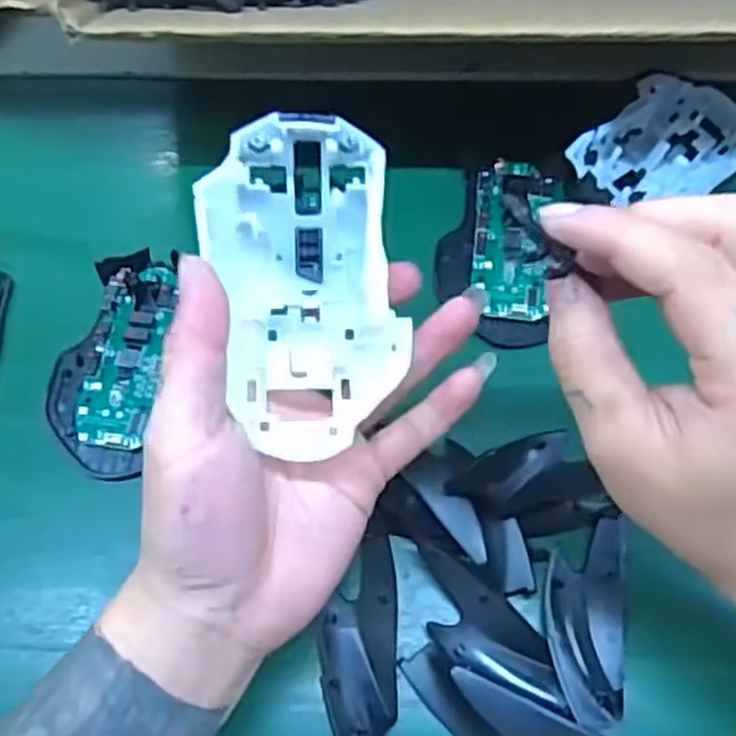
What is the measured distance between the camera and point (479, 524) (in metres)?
0.332

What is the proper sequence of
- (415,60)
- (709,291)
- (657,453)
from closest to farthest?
(709,291) < (657,453) < (415,60)

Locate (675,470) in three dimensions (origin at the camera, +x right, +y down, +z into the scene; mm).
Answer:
(89, 29, 225)

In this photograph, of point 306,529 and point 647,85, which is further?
point 647,85

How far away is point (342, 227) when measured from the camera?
284 millimetres

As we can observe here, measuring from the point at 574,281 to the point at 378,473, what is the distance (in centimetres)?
10.1

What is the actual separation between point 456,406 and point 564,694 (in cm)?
12.9

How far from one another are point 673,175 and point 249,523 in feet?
1.006

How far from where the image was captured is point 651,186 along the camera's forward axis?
0.423 meters

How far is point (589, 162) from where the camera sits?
390 mm

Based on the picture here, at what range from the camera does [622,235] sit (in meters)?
0.213

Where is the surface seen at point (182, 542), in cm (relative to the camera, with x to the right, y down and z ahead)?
(-5.7, 5.4, 23.7)

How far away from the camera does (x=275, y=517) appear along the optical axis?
0.881 feet

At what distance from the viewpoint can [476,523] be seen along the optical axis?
1.088 feet

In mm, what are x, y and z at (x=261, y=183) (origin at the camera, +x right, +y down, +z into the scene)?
(-38, -66, 274)

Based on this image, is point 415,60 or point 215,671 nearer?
point 215,671

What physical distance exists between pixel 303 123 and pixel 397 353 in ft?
0.284

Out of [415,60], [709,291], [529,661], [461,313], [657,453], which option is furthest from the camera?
[415,60]

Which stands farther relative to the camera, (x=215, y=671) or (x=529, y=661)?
(x=529, y=661)

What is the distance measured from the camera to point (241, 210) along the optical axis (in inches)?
10.82

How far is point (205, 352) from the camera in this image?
23.8cm

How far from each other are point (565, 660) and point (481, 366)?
0.131 meters

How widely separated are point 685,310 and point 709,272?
1.1 cm
